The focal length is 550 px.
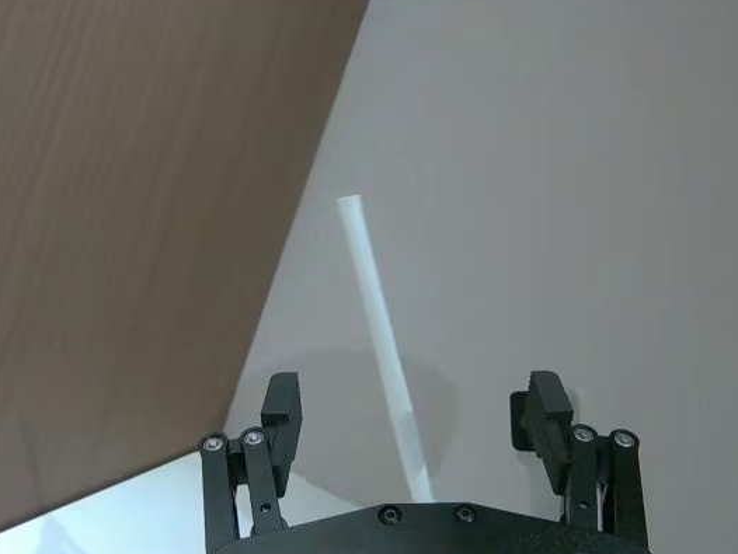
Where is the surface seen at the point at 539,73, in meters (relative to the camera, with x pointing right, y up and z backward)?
(0.237, 0.282, -0.753)

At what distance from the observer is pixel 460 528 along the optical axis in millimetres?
129

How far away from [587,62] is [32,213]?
674 millimetres

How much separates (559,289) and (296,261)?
0.397m

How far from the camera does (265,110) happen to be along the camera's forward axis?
70.6cm

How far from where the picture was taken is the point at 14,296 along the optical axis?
46.4cm

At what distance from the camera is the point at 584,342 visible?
0.724 metres

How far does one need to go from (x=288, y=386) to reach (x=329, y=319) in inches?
26.89

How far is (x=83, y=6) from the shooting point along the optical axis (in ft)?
1.411

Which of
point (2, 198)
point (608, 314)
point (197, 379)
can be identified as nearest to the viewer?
point (2, 198)

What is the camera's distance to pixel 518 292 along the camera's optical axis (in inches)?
29.81

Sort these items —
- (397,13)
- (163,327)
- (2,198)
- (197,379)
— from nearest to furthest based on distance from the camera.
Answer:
(2,198) → (163,327) → (197,379) → (397,13)

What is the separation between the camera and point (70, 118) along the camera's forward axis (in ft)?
1.488

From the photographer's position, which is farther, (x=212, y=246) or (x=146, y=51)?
(x=212, y=246)

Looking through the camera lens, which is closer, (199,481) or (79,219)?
(79,219)

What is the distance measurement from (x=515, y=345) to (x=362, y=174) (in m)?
0.339

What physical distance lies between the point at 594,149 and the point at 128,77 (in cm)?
56.4

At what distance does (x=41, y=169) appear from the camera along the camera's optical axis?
0.446 meters

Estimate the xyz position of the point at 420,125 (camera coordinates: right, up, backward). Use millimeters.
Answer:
(76, 224, -812)

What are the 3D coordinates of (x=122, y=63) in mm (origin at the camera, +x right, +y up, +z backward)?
(-212, 184, -482)

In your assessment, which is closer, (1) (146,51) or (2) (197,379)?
(1) (146,51)

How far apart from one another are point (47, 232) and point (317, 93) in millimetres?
455

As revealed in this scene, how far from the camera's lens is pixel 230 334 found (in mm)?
823
